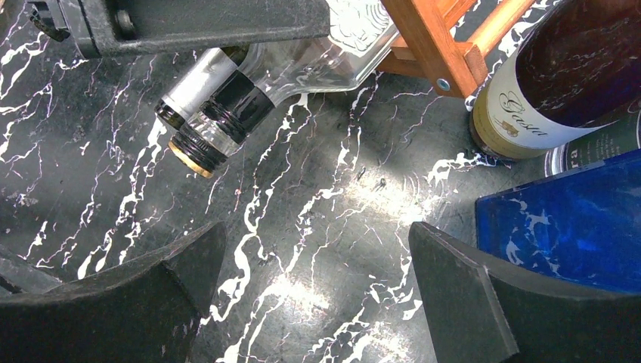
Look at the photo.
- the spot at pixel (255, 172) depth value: 12.8 inches
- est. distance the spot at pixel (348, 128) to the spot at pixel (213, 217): 6.3 inches
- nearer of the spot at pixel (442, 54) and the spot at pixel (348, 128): the spot at pixel (442, 54)
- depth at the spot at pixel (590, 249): 6.1 inches
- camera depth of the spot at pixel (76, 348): 2.3 inches
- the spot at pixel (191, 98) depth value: 9.7 inches
